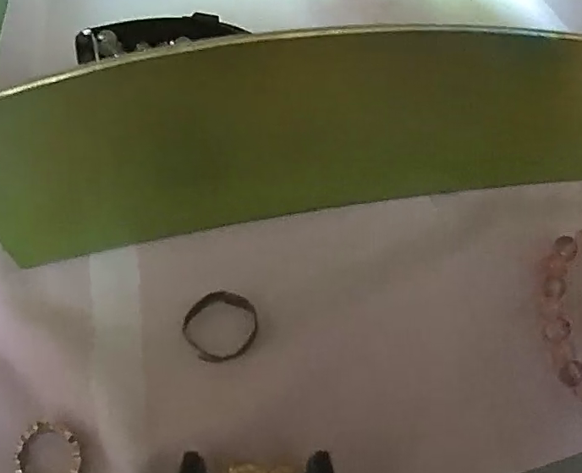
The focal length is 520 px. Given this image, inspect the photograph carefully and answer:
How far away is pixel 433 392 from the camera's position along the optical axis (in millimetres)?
142

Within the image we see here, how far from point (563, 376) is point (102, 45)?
0.641ft

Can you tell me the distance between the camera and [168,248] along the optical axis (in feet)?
0.526

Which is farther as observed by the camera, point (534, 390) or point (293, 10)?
point (293, 10)

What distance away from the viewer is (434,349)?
14.8 cm

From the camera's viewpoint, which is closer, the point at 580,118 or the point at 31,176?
the point at 31,176

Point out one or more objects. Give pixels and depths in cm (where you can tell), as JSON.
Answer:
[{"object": "small gold studded ring", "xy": [48, 458]}, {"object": "green box", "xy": [296, 134], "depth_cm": 13.6}, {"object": "dark ring", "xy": [221, 327]}]

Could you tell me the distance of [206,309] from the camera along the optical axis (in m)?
0.150

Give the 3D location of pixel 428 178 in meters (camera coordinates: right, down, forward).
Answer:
(0.045, -0.020, 0.169)

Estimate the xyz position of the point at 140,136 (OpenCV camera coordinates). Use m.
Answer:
(-0.036, -0.025, 0.121)

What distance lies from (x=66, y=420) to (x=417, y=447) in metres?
0.100

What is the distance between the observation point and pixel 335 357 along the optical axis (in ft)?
0.477

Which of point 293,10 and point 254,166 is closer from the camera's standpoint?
point 254,166

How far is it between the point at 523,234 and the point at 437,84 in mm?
72

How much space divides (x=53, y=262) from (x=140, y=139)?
0.199 feet

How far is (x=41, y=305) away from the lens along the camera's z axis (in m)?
0.147

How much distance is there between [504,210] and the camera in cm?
17.7

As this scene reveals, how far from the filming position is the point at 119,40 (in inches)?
7.36
